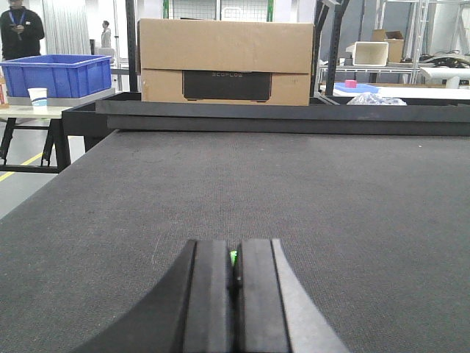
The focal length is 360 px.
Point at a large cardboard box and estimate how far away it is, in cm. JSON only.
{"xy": [225, 59], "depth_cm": 92.1}
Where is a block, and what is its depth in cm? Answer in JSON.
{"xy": [232, 257], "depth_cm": 10.0}
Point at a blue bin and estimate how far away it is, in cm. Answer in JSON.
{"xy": [55, 73], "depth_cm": 139.5}
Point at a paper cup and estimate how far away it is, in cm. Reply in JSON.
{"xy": [37, 96], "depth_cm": 134.7}
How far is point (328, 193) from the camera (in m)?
0.592
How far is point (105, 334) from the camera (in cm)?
6.9
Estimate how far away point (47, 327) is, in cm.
30.5
